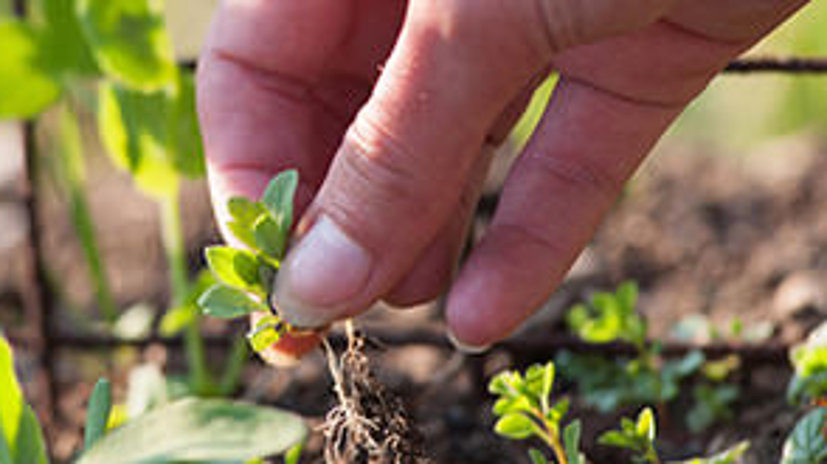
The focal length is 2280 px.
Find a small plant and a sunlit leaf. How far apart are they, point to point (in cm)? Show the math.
Small plant: pixel (251, 260), depth ≈ 40.2 cm
Sunlit leaf: pixel (187, 440), depth ≈ 39.3 cm
Offset in the image plane ≈ 3.3 cm
Depth offset = 40.2 − 39.3 = 0.9 cm
Straight-line distance = √(offset in the image plane² + depth offset²) = √(3.3² + 0.9²) = 3.4 cm
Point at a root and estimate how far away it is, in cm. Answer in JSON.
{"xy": [378, 431], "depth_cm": 43.4}
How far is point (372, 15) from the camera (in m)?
0.439
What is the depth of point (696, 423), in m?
0.489
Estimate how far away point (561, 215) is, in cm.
41.9
